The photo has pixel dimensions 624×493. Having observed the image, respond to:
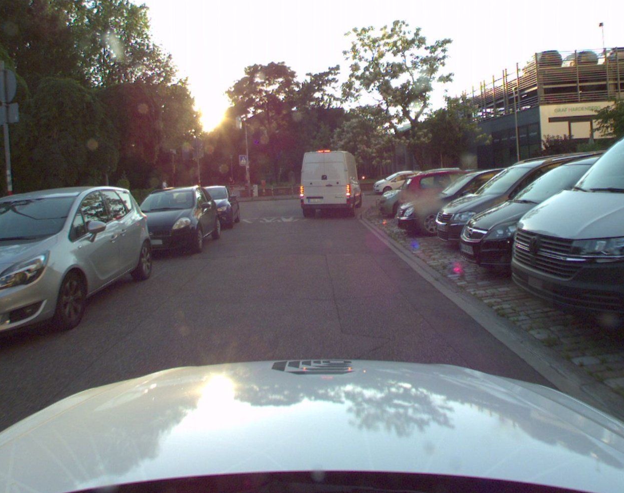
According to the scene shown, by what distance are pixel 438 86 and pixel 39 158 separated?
84.0 ft

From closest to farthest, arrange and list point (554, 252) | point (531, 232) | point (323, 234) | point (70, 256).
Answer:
point (554, 252)
point (531, 232)
point (70, 256)
point (323, 234)

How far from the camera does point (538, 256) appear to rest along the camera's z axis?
4.67 meters

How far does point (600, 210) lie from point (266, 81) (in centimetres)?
5270

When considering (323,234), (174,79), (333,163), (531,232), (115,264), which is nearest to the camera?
(531,232)

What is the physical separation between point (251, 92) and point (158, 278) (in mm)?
48338

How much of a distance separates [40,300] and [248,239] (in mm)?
8060

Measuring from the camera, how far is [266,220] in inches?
745

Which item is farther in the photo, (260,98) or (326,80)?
(326,80)

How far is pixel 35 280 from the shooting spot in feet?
16.3

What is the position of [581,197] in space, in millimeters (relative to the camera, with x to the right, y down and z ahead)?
(2609, -484, 4749)

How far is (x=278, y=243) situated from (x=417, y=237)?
345cm

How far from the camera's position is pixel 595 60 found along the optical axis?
3633 centimetres

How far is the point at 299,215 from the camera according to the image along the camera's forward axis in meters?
20.8

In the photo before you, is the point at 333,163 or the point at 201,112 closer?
the point at 333,163

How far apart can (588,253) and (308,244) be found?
7713 mm

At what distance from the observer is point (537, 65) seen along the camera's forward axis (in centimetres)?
3590

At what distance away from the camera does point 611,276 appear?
397cm

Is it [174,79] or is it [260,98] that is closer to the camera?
[174,79]

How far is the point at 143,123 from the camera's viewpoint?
728 inches

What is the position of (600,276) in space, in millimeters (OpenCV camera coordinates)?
(2333, 222, 4060)

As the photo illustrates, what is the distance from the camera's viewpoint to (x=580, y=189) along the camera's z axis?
16.3ft

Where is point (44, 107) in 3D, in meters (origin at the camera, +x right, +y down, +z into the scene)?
(-9.06, -4.64, 15.85)
